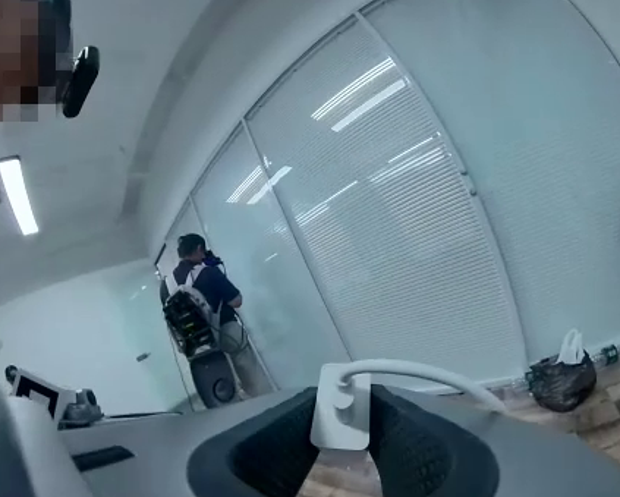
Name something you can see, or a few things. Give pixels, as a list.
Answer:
- white charger (339, 411)

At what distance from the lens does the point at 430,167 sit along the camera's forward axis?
3.262 ft

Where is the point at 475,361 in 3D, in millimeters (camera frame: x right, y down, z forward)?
(937, 637, 940)

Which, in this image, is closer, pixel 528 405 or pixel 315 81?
pixel 528 405

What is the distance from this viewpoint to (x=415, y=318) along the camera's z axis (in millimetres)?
1145

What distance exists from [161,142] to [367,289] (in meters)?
3.35

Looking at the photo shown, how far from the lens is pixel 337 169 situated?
1317mm

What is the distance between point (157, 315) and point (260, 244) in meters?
2.87

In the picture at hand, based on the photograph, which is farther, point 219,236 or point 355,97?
point 219,236

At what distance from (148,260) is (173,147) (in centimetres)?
217.4

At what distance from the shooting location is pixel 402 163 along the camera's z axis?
1078 millimetres

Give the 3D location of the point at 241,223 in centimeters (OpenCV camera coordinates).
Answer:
(-60.8, -22.4, 196.3)

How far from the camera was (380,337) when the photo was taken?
1.31 metres

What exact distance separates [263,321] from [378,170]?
1.64 metres

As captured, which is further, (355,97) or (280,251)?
(280,251)

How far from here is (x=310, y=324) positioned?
1.67 m

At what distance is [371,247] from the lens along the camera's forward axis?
1.26 m

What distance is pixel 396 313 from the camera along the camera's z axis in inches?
47.87
